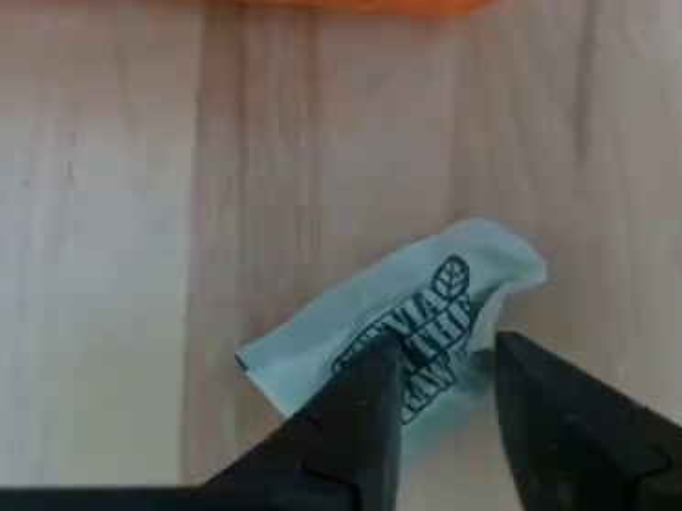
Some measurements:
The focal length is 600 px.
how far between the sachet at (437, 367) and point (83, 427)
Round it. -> ~6 centimeters
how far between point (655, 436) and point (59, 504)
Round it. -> ~6 centimeters
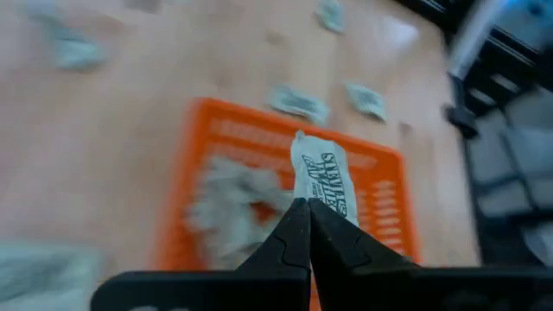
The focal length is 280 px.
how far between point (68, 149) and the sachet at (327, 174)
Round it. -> ~17 centimeters
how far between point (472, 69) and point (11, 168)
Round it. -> ~65 centimeters
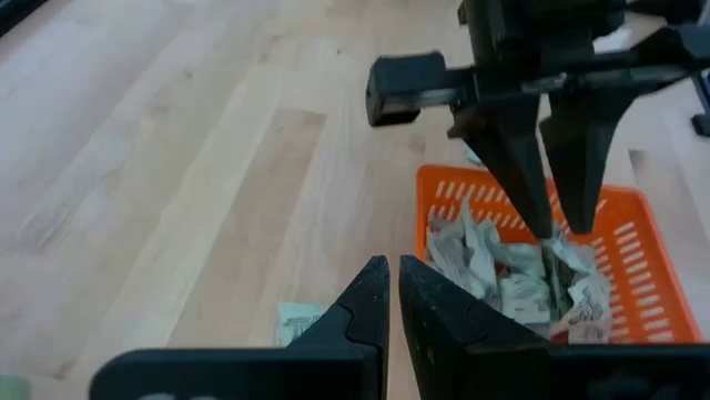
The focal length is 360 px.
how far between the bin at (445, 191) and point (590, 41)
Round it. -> ~12 centimeters
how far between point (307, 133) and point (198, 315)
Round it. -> ~17 centimeters
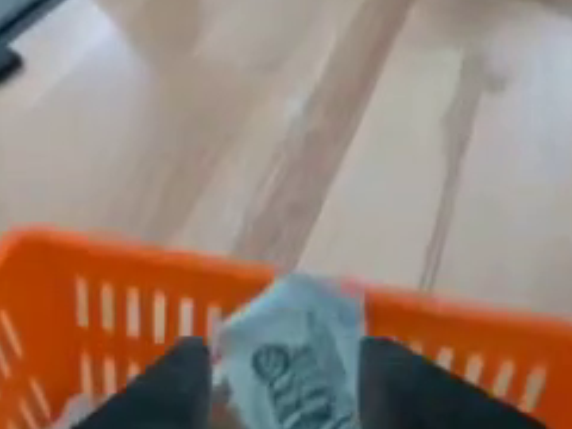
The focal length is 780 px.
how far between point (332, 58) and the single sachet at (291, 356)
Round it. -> ~25 centimeters
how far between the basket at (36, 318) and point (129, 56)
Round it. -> ~22 centimeters
